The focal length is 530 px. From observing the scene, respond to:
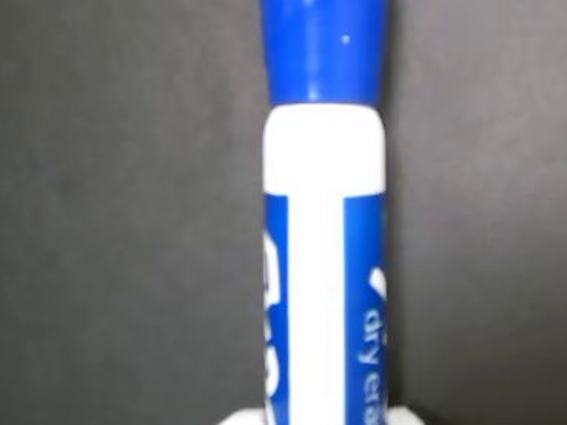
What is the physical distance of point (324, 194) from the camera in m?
0.066

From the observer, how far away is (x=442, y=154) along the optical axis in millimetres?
74

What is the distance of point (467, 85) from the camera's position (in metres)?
0.071

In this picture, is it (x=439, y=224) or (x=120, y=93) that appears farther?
(x=120, y=93)

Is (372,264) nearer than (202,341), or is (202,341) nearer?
(372,264)

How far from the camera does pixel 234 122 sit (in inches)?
3.48

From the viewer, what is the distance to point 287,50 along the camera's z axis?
66 mm

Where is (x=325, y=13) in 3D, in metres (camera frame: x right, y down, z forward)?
(0.005, -0.024, 0.063)

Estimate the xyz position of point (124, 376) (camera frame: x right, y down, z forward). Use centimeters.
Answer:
(-2.9, 3.1, 10.7)

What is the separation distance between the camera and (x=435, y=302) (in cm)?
7.8

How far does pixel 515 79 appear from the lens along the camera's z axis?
0.069 meters

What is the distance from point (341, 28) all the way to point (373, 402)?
0.049 meters

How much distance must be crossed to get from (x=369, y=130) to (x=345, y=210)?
1.1 centimetres

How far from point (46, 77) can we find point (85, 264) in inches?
1.39

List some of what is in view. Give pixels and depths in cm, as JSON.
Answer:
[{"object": "blue marker", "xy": [325, 237], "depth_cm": 6.7}]

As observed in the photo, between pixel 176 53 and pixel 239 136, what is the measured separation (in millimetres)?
18

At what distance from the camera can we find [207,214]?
0.093 metres

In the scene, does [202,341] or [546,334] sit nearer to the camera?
[546,334]
